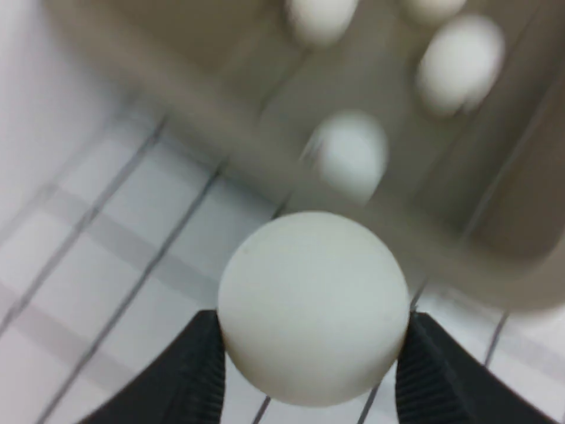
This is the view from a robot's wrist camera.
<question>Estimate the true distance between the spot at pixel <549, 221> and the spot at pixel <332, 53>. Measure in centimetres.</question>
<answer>Roughly 15.9 centimetres</answer>
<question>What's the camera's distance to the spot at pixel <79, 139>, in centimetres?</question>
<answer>Roughly 26.8 centimetres</answer>
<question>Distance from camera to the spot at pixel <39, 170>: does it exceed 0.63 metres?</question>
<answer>No</answer>
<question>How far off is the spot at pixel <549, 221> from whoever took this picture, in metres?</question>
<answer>Roughly 0.167 metres</answer>
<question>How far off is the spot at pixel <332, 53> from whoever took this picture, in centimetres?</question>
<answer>Roughly 28.6 centimetres</answer>
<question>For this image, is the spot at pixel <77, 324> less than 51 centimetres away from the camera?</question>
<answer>Yes</answer>
